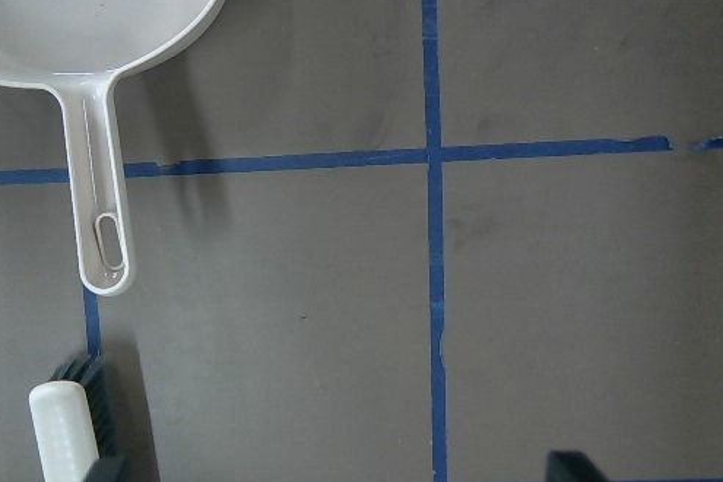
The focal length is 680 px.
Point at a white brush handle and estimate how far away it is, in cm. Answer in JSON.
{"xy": [59, 408], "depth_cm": 43.6}
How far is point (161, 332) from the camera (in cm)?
48.2
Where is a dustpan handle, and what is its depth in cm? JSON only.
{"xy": [92, 136], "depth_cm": 39.5}
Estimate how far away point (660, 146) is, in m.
0.444
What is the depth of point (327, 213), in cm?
46.5
